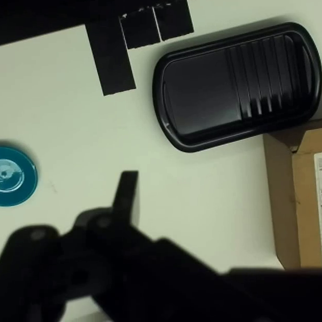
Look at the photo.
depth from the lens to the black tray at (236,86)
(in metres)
0.579 metres
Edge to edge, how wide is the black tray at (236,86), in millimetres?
154 millimetres
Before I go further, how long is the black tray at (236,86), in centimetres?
25.9 centimetres
